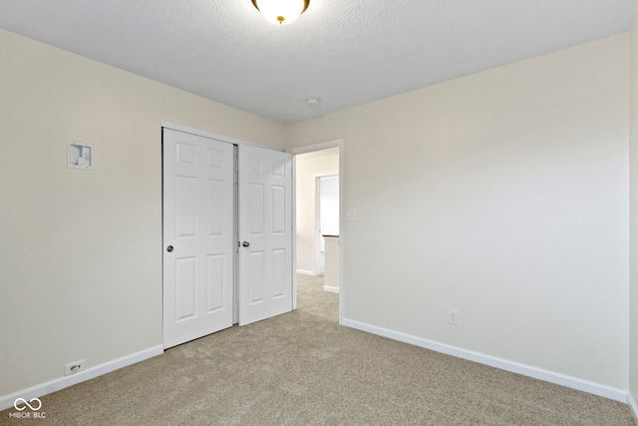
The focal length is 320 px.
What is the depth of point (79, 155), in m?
2.361
